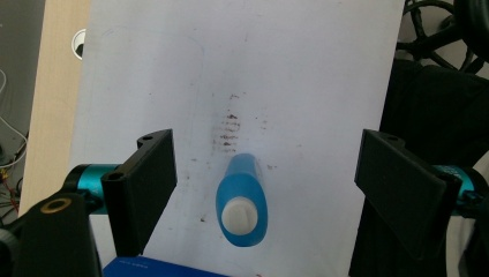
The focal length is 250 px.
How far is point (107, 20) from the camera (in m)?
0.415
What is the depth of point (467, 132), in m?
0.383
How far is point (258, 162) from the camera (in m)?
0.416
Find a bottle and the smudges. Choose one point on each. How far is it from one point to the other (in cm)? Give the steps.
Bottle: at (242, 200), depth ≈ 23.0 cm
Smudges: at (231, 130), depth ≈ 41.6 cm
Difference in the image plane ≈ 7.2 cm
Depth difference = 41.6 − 23.0 = 18.6 cm
Distance = √(difference in the image plane² + depth difference²) = √(7.2² + 18.6²) = 19.9 cm
